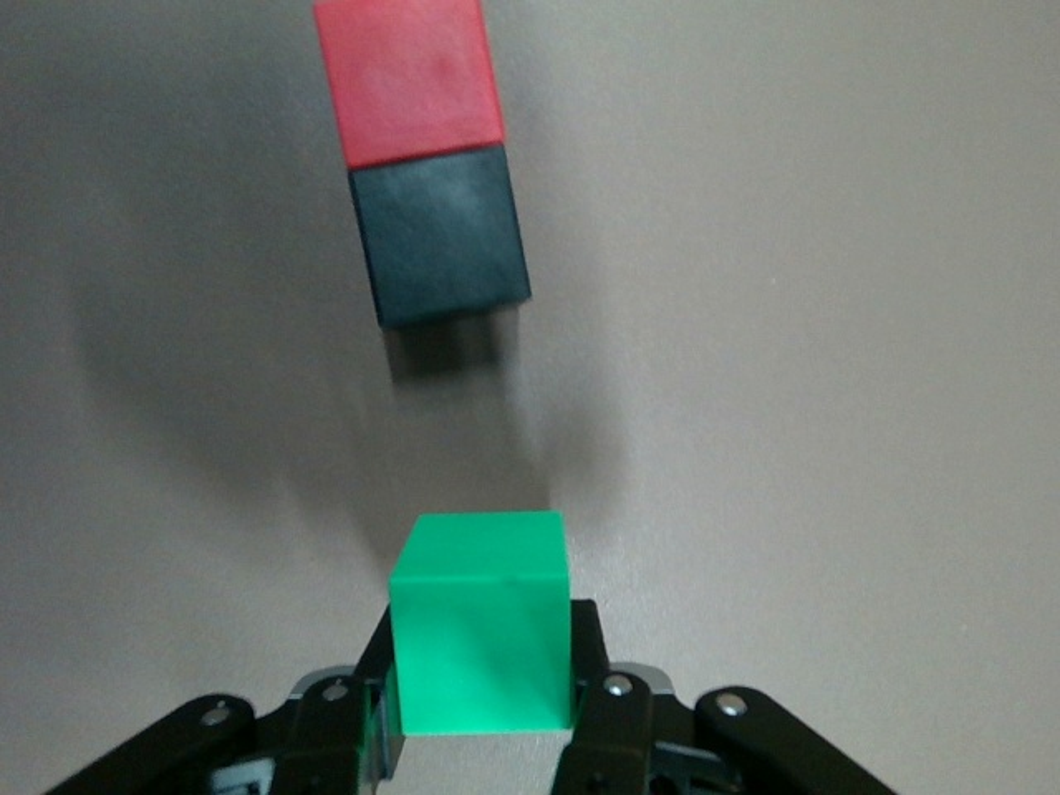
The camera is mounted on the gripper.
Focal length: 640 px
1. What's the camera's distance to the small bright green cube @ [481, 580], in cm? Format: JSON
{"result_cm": 12.2}
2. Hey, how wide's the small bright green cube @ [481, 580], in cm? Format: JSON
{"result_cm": 3.4}
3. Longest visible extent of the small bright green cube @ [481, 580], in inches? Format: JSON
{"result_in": 1.9}
